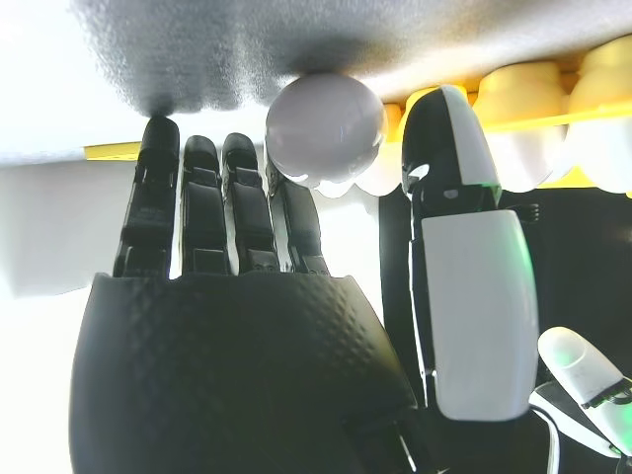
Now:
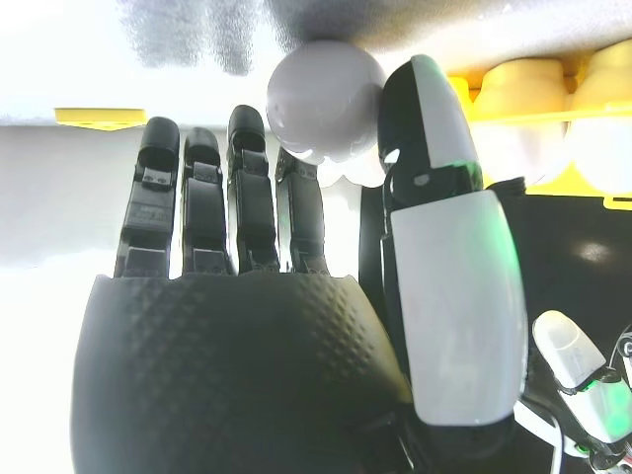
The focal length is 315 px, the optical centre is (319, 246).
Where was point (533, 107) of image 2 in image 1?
[529, 112]
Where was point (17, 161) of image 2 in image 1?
[55, 194]
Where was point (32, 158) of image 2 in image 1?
[67, 191]
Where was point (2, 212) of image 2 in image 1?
[45, 242]
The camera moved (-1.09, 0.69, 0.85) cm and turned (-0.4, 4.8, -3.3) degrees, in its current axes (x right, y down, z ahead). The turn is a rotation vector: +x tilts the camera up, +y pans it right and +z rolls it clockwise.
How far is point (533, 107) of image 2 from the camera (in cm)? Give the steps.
In image 1: (529, 112)
Lens distortion: too large to triangulate
Estimated depth ≈ 14.6 cm
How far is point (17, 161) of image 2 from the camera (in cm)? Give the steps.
In image 1: (55, 194)
Lens distortion: too large to triangulate
Estimated depth ≈ 25.0 cm
